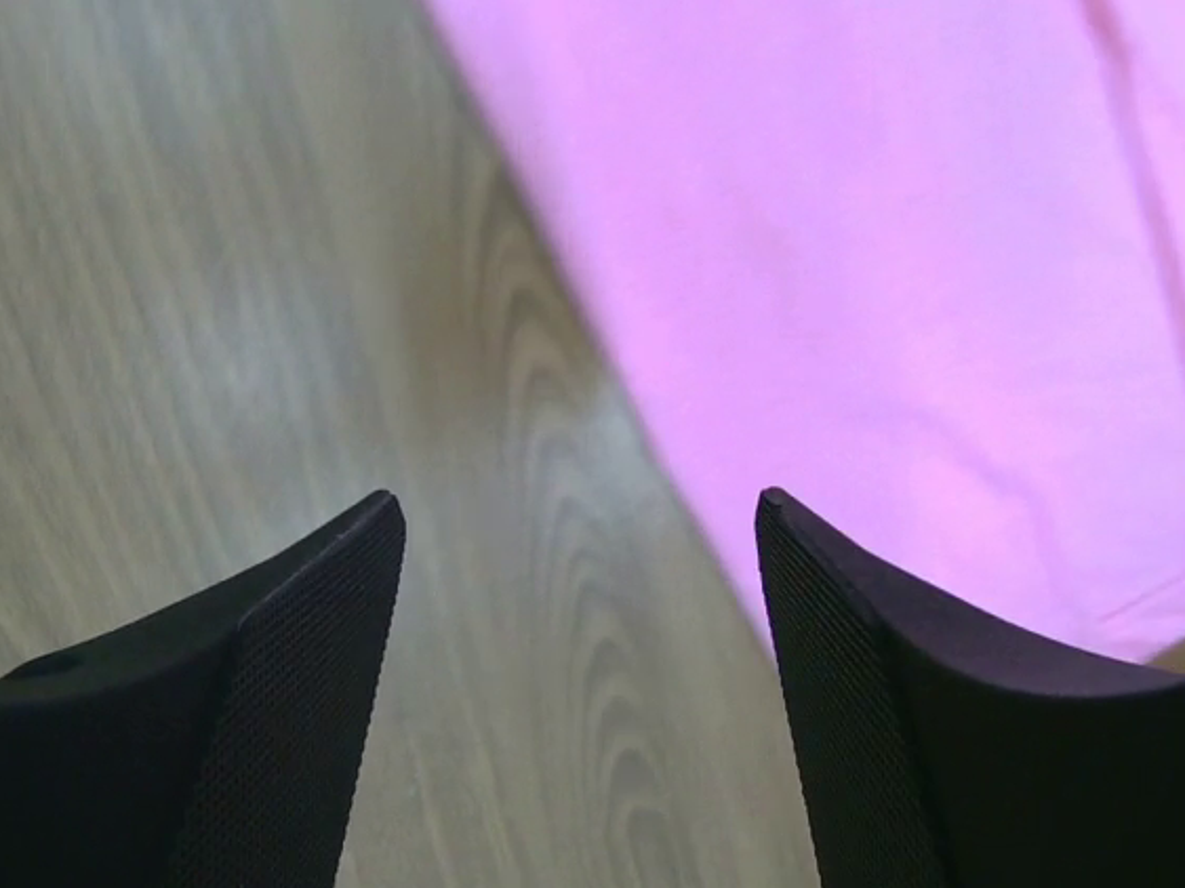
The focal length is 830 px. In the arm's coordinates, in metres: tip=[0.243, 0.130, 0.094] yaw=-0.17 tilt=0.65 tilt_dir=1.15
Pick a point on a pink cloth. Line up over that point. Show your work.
Pink cloth: at (809, 133)
Spot straight below the gripper: (530, 404)
Error right in the picture: about 0.076 m
Error up in the picture: about 0.071 m
Picture right, in the arm's axes = (cos(yaw), sin(yaw)) = (cos(-0.17), sin(-0.17)) = (0.986, -0.169)
Picture up, in the arm's axes = (-sin(yaw), cos(yaw)) = (0.169, 0.986)
Move = error right * picture right + error up * picture up = 0.076 * (0.986, -0.169) + 0.071 * (0.169, 0.986) = (0.087, 0.057) m
Target = tip + move = (0.243, 0.130) + (0.087, 0.057) = (0.330, 0.187) m
Length of the move = sqrt(0.087^2 + 0.057^2) = 0.104 m
Lined up before the move (within 0.02 m)? 0.104 >= 0.02, so no
